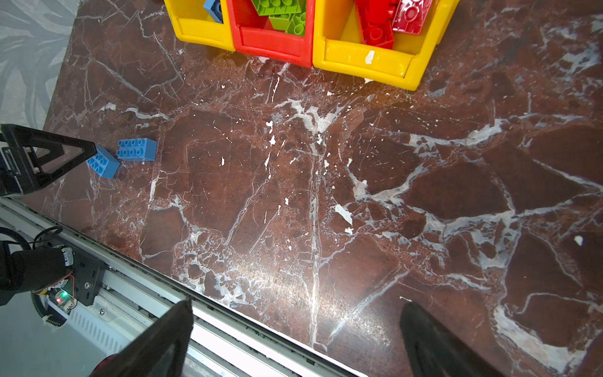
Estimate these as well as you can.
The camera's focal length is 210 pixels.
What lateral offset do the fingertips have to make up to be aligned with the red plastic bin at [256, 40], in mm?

left 45

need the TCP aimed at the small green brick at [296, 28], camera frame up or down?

up

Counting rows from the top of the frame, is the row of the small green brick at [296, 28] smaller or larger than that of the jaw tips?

smaller

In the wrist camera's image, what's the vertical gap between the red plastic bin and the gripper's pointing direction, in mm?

up 126

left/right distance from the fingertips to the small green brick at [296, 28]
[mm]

right 7

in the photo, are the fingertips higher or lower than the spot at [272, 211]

lower

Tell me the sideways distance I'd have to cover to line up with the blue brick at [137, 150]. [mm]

left 252

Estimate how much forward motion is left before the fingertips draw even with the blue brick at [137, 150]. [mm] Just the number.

278

